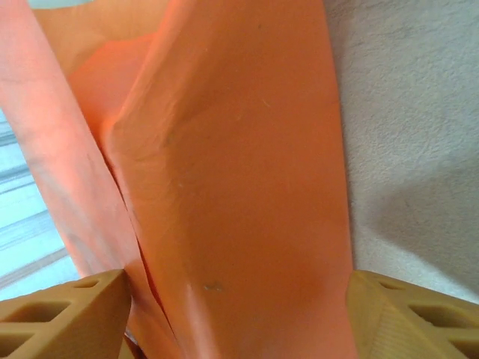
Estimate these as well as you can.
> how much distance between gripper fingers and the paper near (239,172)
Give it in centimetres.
The fingertips are 4 centimetres from the paper near (239,172).
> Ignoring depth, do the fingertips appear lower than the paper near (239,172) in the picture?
Yes.
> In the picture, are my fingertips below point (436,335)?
No.
